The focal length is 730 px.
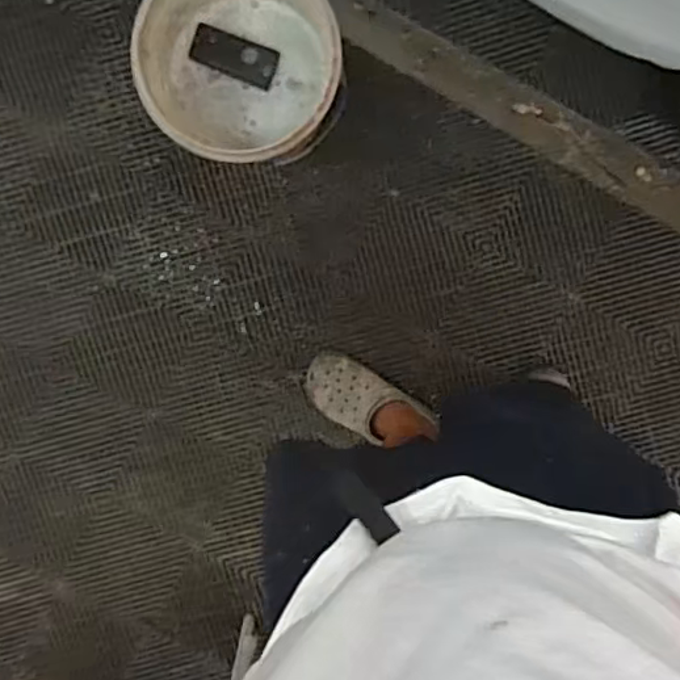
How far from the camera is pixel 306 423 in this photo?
146.9cm

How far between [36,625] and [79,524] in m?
0.24

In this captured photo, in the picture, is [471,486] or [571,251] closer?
[471,486]

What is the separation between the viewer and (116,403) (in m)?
1.44

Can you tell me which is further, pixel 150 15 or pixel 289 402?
pixel 289 402

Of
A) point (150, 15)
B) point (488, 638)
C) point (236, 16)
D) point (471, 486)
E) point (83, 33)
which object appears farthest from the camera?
point (83, 33)

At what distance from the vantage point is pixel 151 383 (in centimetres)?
144.2

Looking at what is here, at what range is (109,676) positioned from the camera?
154.2cm

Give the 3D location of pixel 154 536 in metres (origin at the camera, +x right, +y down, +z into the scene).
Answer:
(-0.377, 0.398, 1.492)

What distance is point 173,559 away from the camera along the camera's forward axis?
1.49m

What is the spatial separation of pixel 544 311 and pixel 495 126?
0.37 m

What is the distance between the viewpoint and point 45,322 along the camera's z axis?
140.7 centimetres

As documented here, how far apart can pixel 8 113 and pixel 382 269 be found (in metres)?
0.77

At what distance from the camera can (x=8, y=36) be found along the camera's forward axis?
4.422 feet

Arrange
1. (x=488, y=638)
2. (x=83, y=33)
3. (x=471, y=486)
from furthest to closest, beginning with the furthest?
(x=83, y=33) > (x=471, y=486) > (x=488, y=638)

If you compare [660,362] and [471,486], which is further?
[660,362]

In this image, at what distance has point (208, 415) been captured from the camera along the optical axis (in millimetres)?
1463

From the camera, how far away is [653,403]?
4.805ft

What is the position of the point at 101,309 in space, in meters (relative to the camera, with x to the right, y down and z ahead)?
(-0.459, -0.060, 1.412)

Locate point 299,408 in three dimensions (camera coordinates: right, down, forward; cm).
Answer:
(-8.0, 13.8, 147.2)

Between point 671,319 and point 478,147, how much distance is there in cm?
51.9

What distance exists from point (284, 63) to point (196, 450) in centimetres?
75.6

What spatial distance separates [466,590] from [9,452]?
126.3 cm
